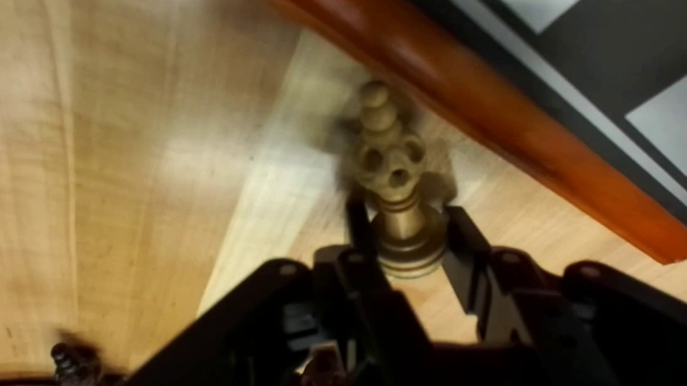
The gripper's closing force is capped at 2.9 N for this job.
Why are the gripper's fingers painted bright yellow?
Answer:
They aren't yellow; the gripper's fingers are black.
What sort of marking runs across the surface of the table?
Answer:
It has natural wood grain running in streaks of lighter and darker tone.
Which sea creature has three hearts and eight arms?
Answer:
An octopus
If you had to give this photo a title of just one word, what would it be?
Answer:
Chess
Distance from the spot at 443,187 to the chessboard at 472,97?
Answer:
A straight line from the chessboard at 472,97 to the spot at 443,187 would be 5.3 centimeters long.
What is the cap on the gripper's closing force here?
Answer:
The closing force is capped at 2.9 N.
